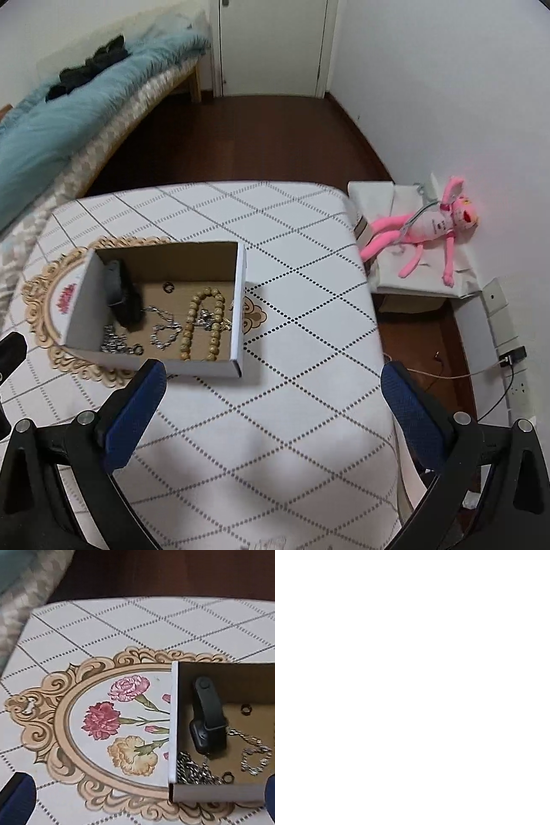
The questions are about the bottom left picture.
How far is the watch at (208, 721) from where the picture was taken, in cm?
24.9 cm

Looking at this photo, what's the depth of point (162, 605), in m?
0.420 m

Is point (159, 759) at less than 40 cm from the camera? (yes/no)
yes

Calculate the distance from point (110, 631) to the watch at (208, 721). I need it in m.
0.212 m

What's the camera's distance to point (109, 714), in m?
0.320 m

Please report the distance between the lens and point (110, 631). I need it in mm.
397 mm

